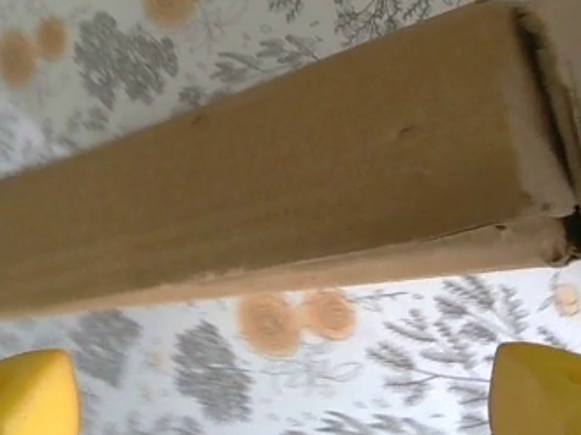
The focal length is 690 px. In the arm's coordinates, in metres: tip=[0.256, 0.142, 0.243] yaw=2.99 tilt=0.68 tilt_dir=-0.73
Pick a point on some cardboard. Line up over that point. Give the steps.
Cardboard: at (465, 141)
Going straight down, the gripper lands at: (435, 271)
Error right in the picture ≈ 0.008 m
Error up in the picture ≈ 0.028 m
Picture right, in the arm's axes = (cos(yaw), sin(yaw)) = (cos(2.99), sin(2.99)) = (-0.989, 0.151)
Picture up, in the arm's axes = (-sin(yaw), cos(yaw)) = (-0.151, -0.989)
Move = error right * picture right + error up * picture up = 0.008 * (-0.989, 0.151) + 0.028 * (-0.151, -0.989) = (-0.012, -0.026) m
Goal = tip + move = (0.256, 0.142) + (-0.012, -0.026) = (0.244, 0.116) m
Length of the move = sqrt((-0.012)^2 + (-0.026)^2) = 0.029 m
Already lined up (within 0.02 m)? 0.029 >= 0.02, so no
